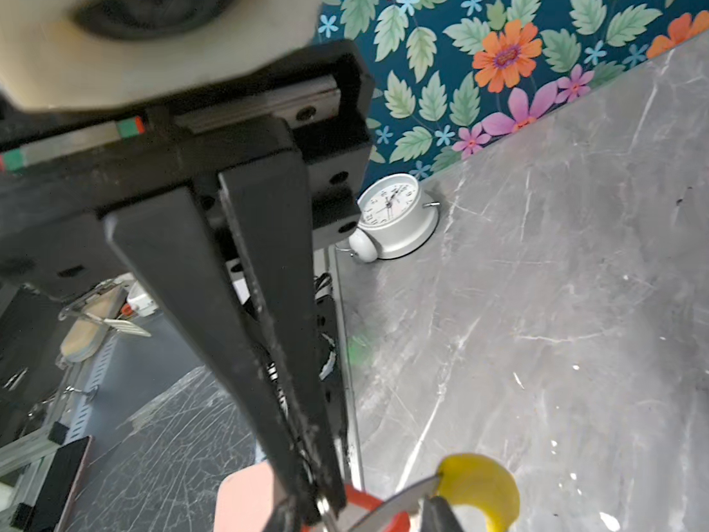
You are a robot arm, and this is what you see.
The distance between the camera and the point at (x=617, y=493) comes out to 13 inches.
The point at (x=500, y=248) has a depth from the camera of 20 inches.
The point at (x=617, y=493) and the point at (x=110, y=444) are 25 inches apart.
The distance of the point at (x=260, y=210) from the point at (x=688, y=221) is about 19 inches.
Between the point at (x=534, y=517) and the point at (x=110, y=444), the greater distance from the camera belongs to the point at (x=110, y=444).
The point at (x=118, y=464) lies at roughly 23 inches from the camera.
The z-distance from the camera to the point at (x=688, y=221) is 17 inches.
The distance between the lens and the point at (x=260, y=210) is 4 inches.
